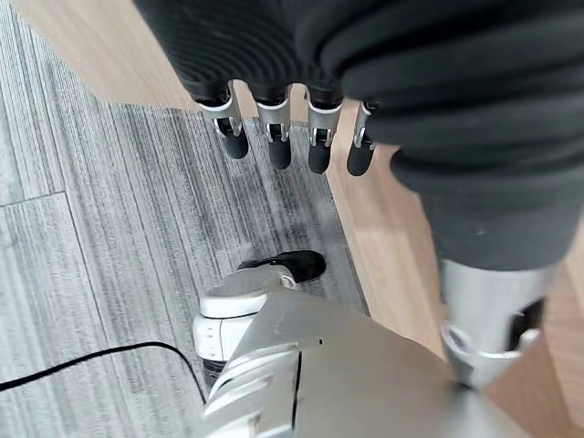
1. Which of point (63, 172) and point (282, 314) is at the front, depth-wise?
point (282, 314)
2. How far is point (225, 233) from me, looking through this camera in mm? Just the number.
595
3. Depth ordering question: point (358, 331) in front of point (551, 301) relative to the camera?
Yes
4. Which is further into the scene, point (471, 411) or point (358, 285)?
point (358, 285)
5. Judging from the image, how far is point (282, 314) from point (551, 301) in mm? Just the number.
253
